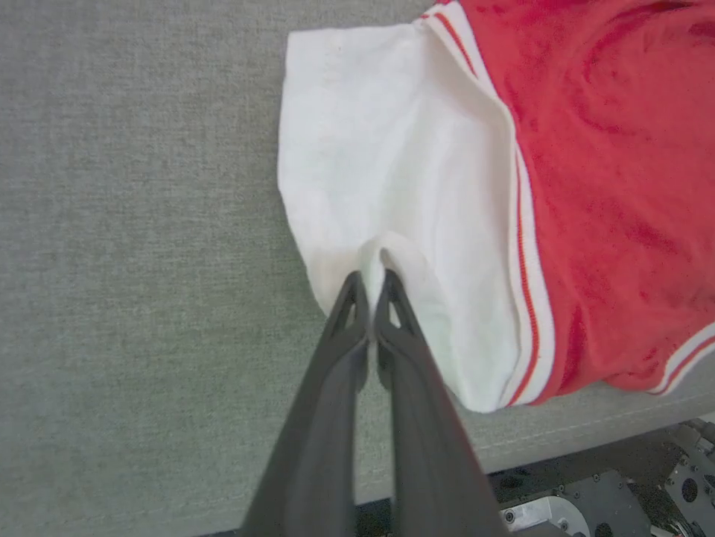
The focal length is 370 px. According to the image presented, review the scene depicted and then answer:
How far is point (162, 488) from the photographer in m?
0.135

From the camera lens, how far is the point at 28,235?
4.49 inches

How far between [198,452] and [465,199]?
139mm

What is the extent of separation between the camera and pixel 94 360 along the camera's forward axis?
0.401 ft

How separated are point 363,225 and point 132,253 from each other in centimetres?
8.0

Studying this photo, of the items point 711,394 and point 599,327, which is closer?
point 599,327

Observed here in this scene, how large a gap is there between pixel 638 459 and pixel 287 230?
1.740 ft

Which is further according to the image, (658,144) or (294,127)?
(658,144)

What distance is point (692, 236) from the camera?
0.560 ft

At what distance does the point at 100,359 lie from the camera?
0.402ft

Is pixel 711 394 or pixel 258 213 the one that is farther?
pixel 711 394

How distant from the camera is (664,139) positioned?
0.172 meters

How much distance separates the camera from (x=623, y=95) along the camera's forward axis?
16.7cm

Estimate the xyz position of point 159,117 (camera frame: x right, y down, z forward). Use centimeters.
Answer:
(-6.9, -5.2, 12.2)

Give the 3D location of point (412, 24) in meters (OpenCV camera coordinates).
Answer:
(0.022, -0.097, 0.139)

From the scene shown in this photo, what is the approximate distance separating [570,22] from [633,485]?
0.510m

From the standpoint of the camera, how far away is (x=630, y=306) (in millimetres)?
163

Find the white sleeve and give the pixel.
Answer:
(390,148)
